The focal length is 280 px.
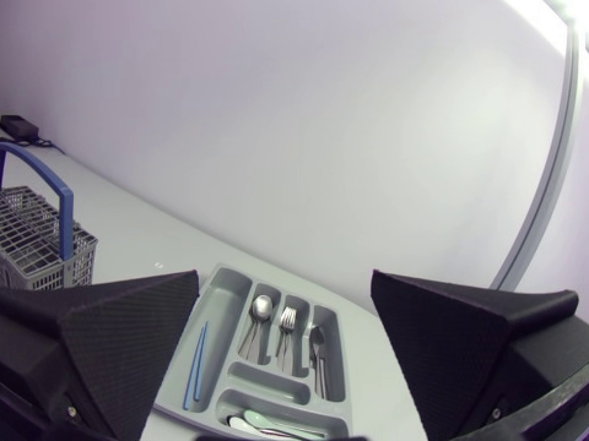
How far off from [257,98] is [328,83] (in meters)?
0.200

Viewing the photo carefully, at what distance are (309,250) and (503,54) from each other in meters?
0.922

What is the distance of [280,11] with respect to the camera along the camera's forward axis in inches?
25.02

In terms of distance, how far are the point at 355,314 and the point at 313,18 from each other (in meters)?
0.842

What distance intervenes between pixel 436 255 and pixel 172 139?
883 mm

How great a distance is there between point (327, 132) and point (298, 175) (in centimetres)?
14.1

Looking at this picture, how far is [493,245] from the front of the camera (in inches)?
30.08

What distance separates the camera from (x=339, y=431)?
318 mm

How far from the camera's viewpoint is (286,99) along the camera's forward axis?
27.84 inches

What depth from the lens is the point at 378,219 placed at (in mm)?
774

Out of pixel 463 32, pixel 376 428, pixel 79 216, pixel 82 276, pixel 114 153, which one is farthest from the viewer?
pixel 114 153

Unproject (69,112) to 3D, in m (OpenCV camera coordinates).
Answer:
(-0.864, -0.405, 0.750)

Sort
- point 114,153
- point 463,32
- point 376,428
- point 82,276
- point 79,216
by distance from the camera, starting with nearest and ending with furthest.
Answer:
1. point 82,276
2. point 376,428
3. point 79,216
4. point 463,32
5. point 114,153

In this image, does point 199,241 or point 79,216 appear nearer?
point 79,216

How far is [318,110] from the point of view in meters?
0.709

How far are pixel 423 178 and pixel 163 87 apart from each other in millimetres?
821

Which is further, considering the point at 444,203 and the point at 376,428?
the point at 444,203

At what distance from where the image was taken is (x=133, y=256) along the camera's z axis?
52.7 centimetres

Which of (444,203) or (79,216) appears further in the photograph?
(444,203)

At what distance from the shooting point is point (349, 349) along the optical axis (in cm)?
56.7

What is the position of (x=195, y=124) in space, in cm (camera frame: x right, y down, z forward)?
(-28.6, -27.8, 74.0)

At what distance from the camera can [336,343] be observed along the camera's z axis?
49.9 centimetres

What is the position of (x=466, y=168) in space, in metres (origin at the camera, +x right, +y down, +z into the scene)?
(0.518, -0.150, 0.712)
